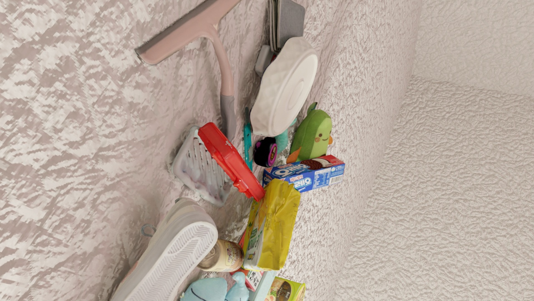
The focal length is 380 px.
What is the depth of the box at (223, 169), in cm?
62.1
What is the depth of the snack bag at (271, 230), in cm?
74.1
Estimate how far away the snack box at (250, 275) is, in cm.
88.9
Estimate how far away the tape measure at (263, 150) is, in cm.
79.9
